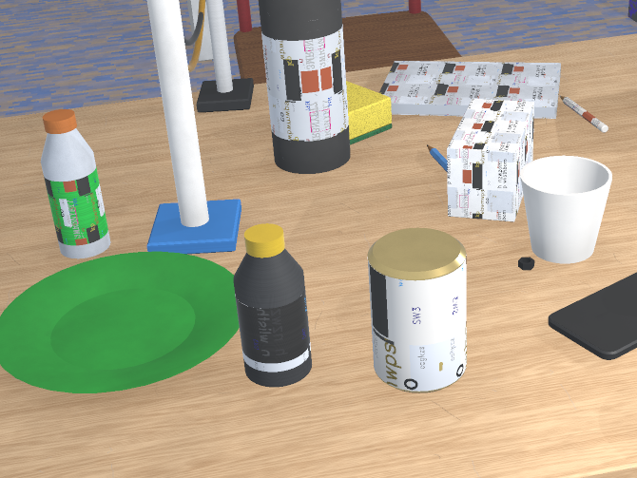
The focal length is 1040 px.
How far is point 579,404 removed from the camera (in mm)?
783

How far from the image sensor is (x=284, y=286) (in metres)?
0.789

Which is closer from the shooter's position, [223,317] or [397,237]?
[397,237]

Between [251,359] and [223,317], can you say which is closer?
[251,359]

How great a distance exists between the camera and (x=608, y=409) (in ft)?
2.545

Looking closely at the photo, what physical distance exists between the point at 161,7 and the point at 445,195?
35.8 centimetres

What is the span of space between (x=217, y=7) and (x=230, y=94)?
0.375 feet

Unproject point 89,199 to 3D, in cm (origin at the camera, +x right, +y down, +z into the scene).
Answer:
(-22.1, -3.9, 100.9)

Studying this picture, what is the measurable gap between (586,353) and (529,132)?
318 millimetres

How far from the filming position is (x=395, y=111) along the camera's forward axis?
1.294 meters

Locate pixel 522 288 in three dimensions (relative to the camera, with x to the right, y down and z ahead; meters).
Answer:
(0.182, 0.044, 0.928)

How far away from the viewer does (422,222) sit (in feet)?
3.434

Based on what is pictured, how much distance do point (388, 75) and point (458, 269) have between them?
65.2cm

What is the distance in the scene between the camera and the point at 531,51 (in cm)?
145.7

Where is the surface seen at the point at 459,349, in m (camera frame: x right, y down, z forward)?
(0.108, 0.085, 0.801)

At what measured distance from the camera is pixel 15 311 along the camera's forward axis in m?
0.928

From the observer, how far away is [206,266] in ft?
3.188

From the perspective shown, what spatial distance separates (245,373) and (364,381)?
0.320 ft

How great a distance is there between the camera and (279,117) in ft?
3.752

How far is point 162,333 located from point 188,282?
0.242 ft
